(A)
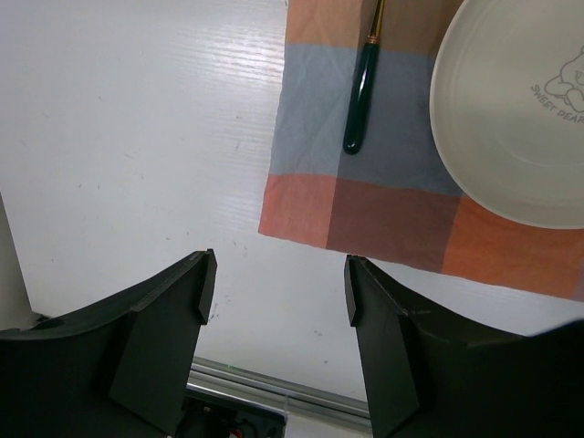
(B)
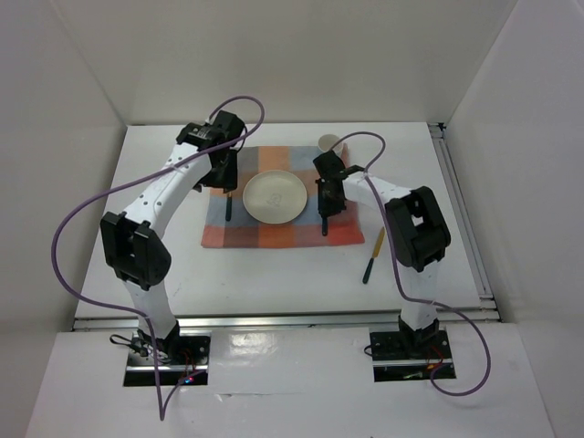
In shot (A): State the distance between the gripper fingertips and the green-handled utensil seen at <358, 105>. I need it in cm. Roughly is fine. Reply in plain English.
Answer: Estimated at 17 centimeters.
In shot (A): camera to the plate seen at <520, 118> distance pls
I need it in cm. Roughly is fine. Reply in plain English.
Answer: About 26 centimeters from the camera.
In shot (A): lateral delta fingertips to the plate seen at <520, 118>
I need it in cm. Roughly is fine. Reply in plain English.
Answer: Something like 17 centimeters to the right.
